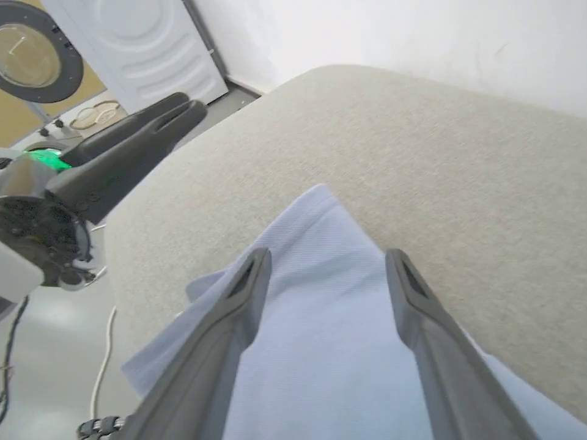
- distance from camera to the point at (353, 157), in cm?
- ~29.0 centimetres.
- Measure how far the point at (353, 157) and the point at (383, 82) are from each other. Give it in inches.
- ~6.0 inches.
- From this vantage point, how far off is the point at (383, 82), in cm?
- ~37.2 centimetres.
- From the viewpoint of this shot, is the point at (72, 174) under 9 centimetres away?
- No.
